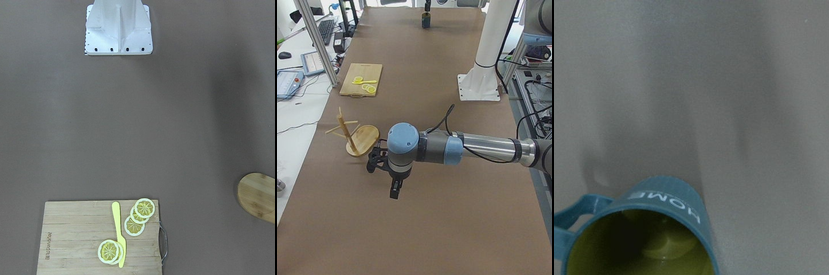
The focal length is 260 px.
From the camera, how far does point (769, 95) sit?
0.742 feet

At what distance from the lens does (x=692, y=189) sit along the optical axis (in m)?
0.221

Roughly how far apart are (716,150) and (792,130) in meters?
0.066

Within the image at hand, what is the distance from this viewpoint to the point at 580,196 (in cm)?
23.3

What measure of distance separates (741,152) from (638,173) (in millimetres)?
91

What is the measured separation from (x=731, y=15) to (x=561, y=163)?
19.6cm

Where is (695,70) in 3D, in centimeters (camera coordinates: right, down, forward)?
(0.3, -5.7, 22.6)

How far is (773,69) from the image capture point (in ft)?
0.738

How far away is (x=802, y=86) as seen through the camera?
22.5 centimetres

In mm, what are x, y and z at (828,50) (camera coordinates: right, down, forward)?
(113, -72, 223)

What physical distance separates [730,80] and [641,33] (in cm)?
8.6

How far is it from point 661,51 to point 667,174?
106 mm

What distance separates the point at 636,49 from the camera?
0.226 meters

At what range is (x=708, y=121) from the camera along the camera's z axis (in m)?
0.228

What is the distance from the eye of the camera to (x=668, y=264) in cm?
22.6

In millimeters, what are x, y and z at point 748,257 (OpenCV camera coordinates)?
(49, 104, 233)

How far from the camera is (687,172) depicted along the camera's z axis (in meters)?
0.230
